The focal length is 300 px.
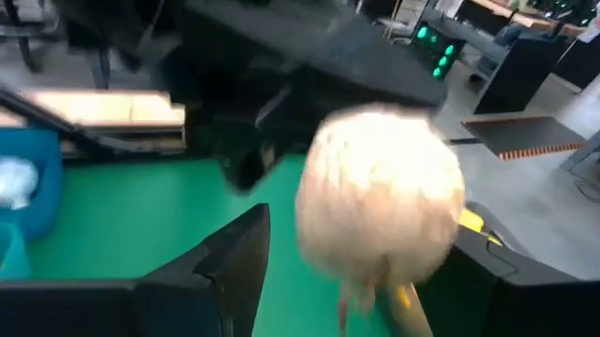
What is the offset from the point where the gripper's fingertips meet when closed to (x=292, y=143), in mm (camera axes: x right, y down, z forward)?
(-14, -29, 15)

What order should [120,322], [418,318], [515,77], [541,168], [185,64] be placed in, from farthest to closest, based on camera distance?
[515,77], [541,168], [418,318], [185,64], [120,322]

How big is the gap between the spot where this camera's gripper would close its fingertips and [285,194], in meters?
0.378

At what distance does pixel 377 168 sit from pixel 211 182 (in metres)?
0.432

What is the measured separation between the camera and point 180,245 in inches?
14.95

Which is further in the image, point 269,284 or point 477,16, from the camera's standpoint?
point 477,16

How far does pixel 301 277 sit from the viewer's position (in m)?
0.385

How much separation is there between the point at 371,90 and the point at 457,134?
111.99 inches

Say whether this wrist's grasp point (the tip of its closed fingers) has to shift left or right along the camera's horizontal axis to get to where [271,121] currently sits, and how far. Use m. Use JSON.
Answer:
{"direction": "left", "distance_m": 0.022}

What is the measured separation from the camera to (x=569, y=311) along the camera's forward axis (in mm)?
42

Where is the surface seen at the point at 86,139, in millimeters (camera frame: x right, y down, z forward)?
(-288, -38, 405)

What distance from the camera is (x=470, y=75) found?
3762 mm

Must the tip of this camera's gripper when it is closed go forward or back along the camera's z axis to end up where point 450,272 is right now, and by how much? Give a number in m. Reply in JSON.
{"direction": "back", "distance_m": 0.038}

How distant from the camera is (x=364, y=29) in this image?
0.360 ft

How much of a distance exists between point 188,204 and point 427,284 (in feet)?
1.308

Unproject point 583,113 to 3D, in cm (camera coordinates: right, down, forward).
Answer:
(347.7, -67.0, 367.5)

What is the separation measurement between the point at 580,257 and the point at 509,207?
0.452 metres

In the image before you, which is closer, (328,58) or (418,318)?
(328,58)

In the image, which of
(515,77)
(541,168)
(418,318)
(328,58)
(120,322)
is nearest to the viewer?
(120,322)

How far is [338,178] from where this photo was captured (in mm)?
67

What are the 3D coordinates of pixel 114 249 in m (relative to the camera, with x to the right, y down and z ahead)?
(-0.221, 0.097, 0.358)

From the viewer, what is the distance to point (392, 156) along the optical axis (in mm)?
67

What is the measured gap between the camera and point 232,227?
3.33 inches

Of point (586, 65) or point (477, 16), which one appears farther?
point (586, 65)

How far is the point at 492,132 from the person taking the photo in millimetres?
2784

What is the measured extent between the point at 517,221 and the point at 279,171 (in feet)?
6.700

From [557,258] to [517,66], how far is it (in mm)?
1917
